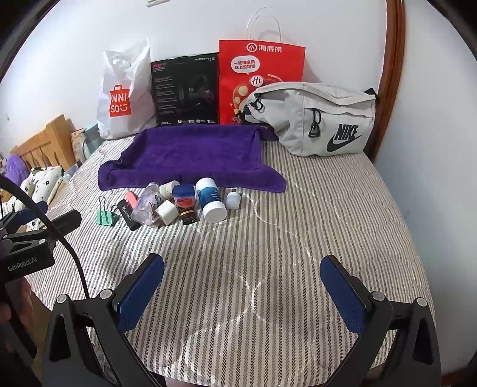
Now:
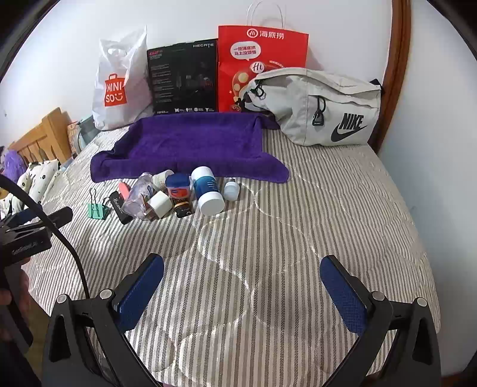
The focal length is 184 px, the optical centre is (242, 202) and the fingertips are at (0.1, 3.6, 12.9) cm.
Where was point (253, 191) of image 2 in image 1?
[253, 200]
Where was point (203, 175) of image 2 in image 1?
[207, 185]
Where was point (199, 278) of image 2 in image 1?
[204, 280]
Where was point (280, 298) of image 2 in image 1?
[278, 297]
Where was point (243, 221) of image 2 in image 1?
[244, 228]
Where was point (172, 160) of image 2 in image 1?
[176, 170]
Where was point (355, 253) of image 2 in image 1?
[348, 257]
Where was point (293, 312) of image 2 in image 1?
[290, 310]
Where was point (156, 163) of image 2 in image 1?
[161, 173]
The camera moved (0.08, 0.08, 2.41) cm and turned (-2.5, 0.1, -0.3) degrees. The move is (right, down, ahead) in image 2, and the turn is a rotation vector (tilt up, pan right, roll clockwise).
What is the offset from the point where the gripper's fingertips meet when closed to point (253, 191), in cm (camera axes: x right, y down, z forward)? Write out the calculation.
Match in image 1: (253, 200)
Lens distortion: small
Corrected for the turn = (253, 200) rotated by (2.5, -0.1, 0.3) degrees = (253, 192)
Parallax in y = 192 - 191 = 1 px, too small to triangulate
Depth by eye ≈ 29.8 cm
Right of the camera = (x - centre x) · depth / focal length = (253 - 242) · 29.8 / 184 = 1.8 cm
Down from the camera = (y - centre y) · depth / focal length = (191 - 202) · 29.8 / 184 = -1.8 cm
Offset = (right, down, depth) - fingertips = (1.8, -1.8, 29.8) - (0.1, 3.6, 12.9) = (1.7, -5.4, 16.9) cm
Between the fingers? no
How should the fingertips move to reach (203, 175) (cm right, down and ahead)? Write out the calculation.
Match in image 1: (207, 185)
Lens distortion: small
Corrected for the turn = (207, 185) rotated by (2.5, -0.1, 0.3) degrees = (207, 177)
Parallax in x = 207 - 203 = 4 px, too small to triangulate
Depth by eye ≈ 27.0 cm
Right of the camera ≈ -5.8 cm
Down from the camera ≈ -4.1 cm
Offset = (right, down, depth) - fingertips = (-5.8, -4.1, 27.0) - (0.1, 3.6, 12.9) = (-5.9, -7.7, 14.1) cm
Between the fingers? no
